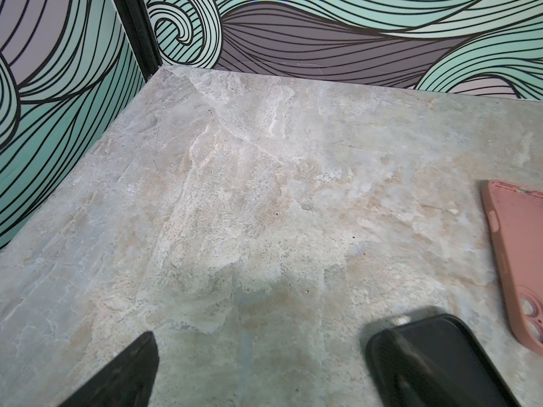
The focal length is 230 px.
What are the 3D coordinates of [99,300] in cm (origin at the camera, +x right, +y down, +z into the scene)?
(-13.0, 6.8, 16.7)

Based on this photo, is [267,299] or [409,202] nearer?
[267,299]

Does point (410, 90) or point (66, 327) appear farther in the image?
point (410, 90)

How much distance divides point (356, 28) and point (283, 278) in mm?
355

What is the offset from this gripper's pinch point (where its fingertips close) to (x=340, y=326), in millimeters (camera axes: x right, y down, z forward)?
(52, 29, 69)

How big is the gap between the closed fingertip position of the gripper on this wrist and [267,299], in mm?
80

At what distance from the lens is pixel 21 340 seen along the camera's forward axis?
150 millimetres

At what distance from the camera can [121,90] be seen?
1.198 feet

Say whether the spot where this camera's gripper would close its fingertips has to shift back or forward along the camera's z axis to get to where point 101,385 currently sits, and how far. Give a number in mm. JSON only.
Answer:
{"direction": "back", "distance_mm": 29}

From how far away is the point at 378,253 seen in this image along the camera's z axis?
196 millimetres

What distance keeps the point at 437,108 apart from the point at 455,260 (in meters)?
0.226

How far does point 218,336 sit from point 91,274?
0.114 meters

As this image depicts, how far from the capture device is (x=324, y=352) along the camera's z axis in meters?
0.152

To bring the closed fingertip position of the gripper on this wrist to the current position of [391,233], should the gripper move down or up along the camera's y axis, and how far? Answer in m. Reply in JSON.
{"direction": "up", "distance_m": 0.028}

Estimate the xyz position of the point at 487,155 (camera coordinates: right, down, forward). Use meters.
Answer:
(0.250, -0.052, 0.272)

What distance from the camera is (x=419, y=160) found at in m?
0.264

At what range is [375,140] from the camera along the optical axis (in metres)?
0.282

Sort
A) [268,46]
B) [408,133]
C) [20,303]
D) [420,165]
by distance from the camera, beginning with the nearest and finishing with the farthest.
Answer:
[20,303], [420,165], [408,133], [268,46]

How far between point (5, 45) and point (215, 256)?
28.1 cm

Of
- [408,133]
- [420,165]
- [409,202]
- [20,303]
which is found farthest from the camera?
[408,133]

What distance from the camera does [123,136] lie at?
0.901 ft

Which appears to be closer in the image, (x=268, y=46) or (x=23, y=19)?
(x=23, y=19)

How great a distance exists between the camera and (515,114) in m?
0.320

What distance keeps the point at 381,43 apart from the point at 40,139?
465mm

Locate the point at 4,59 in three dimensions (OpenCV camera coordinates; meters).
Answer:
(-0.259, -0.131, 0.218)

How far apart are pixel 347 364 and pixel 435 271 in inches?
4.10

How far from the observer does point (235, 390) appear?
139 millimetres
